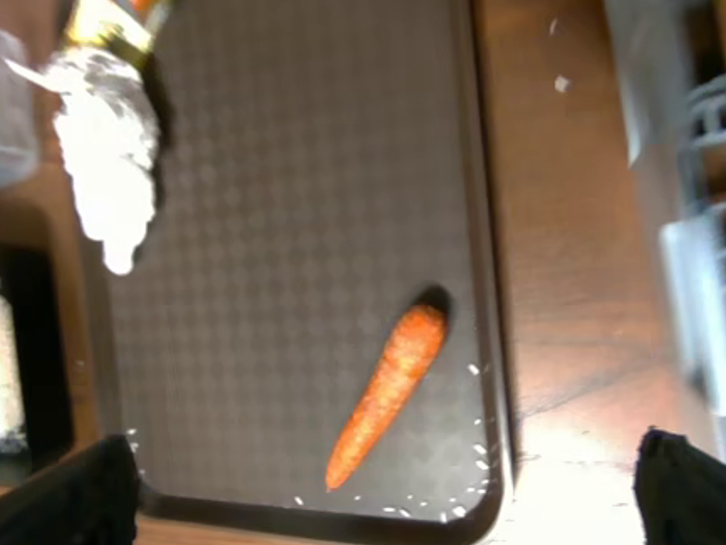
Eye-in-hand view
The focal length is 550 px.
**How far must the arm move sideways so the gripper is aligned with the brown tray at (322, 217)?
A. left: 3.4 cm B. right: 3.4 cm**
A.

**Is the brown tray at (322, 217) still farther away than 11 cm along the line the tool tip is pointing?
A. Yes B. No**
A.

